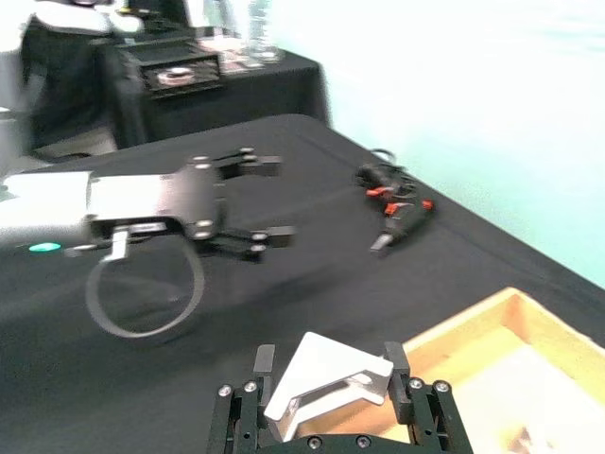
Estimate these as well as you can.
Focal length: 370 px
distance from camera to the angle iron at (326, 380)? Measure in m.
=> 0.140m, roughly.
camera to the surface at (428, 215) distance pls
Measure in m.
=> 0.454m.
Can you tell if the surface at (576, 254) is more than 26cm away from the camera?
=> Yes
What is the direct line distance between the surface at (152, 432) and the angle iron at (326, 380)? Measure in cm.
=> My estimate is 18.4cm.
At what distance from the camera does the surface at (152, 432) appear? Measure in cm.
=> The surface at (152, 432) sits about 25.7cm away.
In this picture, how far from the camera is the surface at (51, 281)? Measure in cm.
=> 37.7cm or so.
